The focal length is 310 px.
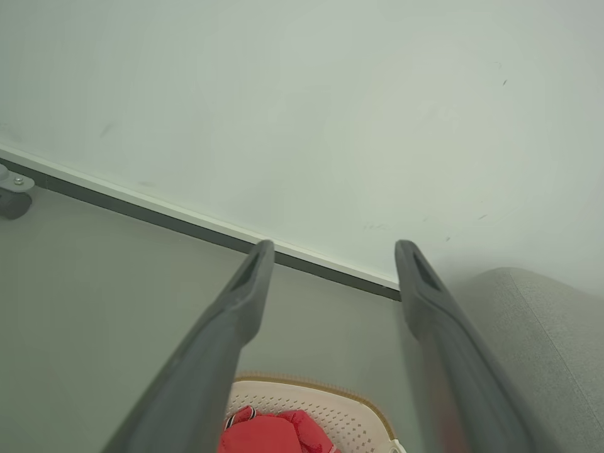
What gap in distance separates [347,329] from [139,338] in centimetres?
43.5

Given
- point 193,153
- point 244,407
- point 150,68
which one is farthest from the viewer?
point 193,153

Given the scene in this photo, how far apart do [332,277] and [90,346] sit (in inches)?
20.47

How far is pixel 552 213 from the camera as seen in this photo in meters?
0.652

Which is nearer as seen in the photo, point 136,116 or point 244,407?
point 244,407

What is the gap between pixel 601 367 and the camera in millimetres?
416

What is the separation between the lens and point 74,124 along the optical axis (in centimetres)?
59.7

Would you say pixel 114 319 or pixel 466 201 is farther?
pixel 466 201

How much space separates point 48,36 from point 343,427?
0.788m

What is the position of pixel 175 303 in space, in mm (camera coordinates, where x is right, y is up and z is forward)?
(-245, -152, 613)

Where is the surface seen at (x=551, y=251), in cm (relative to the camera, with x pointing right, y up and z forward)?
(65.4, -6.5, 72.0)

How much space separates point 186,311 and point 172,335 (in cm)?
5.4

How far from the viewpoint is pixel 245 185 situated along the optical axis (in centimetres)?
65.6

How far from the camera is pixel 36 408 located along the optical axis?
1.367 feet

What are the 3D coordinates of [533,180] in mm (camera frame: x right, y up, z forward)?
(500, 102, 607)

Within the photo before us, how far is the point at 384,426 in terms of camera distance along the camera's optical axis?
0.430 metres

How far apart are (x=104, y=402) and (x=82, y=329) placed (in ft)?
0.429

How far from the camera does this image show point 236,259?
744 mm

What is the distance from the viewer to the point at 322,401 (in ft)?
1.482

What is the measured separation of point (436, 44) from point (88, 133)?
641 mm

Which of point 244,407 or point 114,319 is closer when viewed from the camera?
point 244,407

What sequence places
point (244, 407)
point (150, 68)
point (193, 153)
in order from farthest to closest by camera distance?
point (193, 153), point (150, 68), point (244, 407)

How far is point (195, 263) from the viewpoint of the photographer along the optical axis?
698 mm
